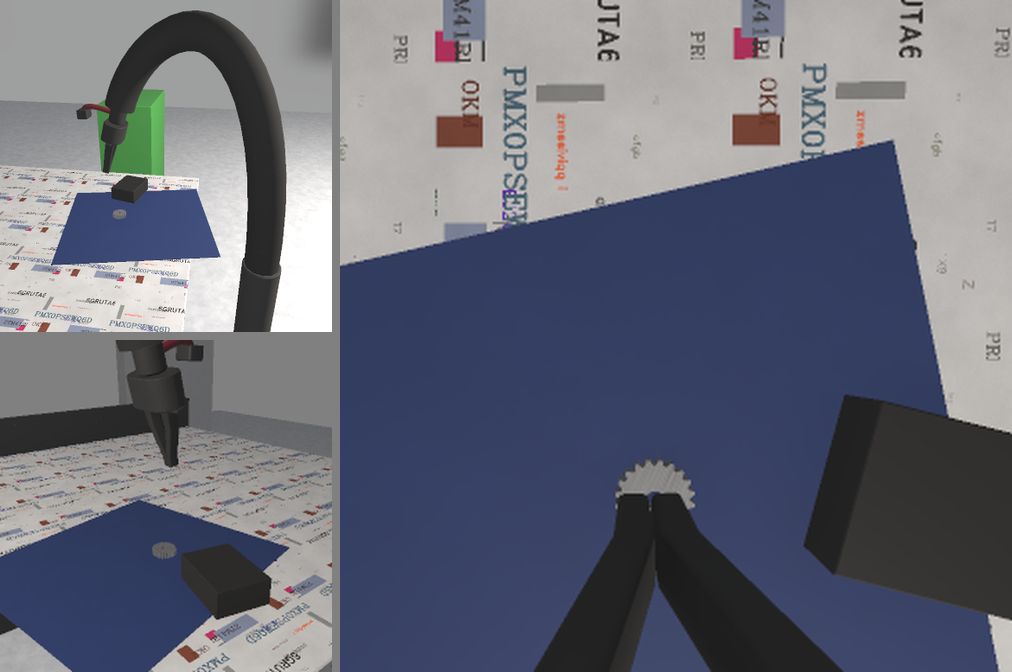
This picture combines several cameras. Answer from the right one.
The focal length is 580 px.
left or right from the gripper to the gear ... Right.
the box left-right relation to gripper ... Right.
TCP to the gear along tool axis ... 131 millimeters.
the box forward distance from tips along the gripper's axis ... 94 millimeters.
